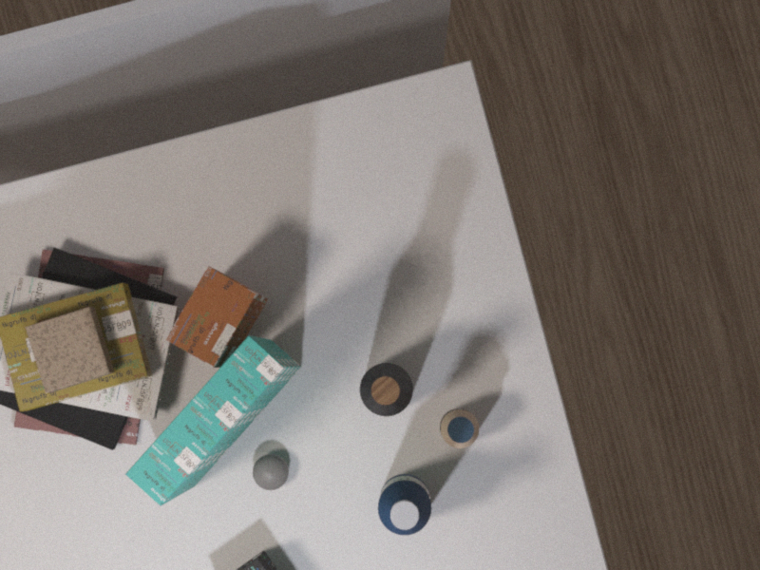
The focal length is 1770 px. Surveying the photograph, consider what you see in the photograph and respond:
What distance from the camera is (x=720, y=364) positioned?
2.947 meters

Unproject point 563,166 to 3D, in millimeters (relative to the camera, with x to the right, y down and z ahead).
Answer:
(308, -198, 2966)

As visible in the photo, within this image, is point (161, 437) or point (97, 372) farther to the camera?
point (97, 372)

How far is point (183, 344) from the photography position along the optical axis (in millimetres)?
1951

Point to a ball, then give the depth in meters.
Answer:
(270, 472), 2.065 meters

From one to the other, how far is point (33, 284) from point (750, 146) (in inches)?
54.53

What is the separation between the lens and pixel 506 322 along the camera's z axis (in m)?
2.112

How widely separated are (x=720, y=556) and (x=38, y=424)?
4.296ft

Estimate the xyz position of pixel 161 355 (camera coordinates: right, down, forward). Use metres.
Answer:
(-0.254, 0.082, 2.056)

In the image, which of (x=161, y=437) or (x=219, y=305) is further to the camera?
(x=219, y=305)

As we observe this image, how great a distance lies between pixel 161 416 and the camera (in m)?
2.113

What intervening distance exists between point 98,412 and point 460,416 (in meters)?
0.428

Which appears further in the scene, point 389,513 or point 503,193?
point 503,193

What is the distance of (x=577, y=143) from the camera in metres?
2.968

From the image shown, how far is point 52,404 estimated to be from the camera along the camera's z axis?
2.081 metres

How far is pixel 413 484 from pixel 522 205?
3.550 feet

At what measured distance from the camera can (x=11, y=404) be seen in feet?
6.829

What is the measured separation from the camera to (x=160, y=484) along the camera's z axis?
1.813 meters

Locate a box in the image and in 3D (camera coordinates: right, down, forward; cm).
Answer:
(69, 350), at (-34.8, 7.3, 198.2)
